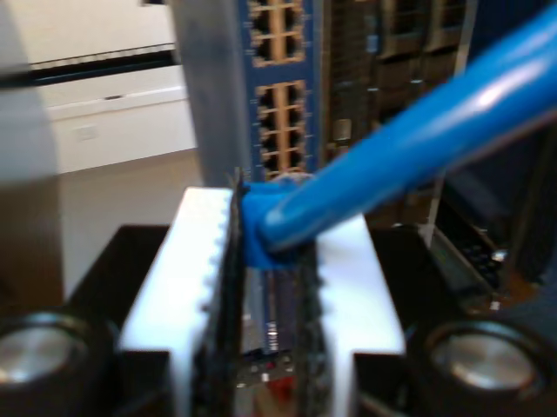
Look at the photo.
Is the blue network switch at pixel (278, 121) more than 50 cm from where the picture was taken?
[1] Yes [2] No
2
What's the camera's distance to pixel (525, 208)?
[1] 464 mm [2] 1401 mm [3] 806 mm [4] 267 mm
1
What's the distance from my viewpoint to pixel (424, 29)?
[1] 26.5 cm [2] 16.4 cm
1
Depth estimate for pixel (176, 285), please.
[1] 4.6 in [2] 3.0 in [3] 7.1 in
2
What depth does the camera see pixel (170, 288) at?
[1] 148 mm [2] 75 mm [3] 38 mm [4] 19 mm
2
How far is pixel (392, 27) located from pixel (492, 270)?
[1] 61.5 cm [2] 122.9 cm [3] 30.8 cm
3
